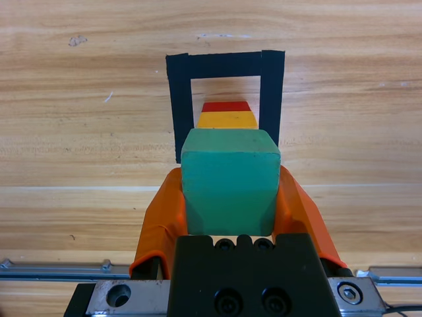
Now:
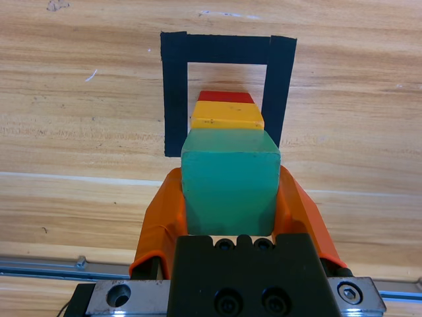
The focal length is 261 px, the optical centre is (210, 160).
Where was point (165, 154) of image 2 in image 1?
[177, 162]
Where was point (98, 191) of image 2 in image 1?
[119, 198]
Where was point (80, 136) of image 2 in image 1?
[101, 150]
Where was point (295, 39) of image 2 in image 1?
[283, 52]
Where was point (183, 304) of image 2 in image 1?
on the gripper
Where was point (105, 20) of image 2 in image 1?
[118, 49]
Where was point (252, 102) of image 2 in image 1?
[249, 109]
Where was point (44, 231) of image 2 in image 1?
[72, 238]
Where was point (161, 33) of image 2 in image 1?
[166, 56]
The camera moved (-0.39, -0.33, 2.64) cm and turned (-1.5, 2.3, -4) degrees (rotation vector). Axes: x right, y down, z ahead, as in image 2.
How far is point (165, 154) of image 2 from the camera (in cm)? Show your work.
Same point in image 1: (177, 162)
Lens distortion: small
With the camera's turn undone = (177, 162) rotated by (1.5, -2.3, 4) degrees = (166, 152)
Disparity in y = 152 − 154 = -2 px, too small to triangulate
Depth by eye ≈ 23.9 cm
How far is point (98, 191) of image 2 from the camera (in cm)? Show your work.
Same point in image 1: (119, 198)
Lens distortion: small
With the camera's turn undone = (119, 198) rotated by (1.5, -2.3, 4) degrees = (105, 185)
Disparity in x = 105 − 98 = 7 px, too small to triangulate
Depth by eye ≈ 26.0 cm
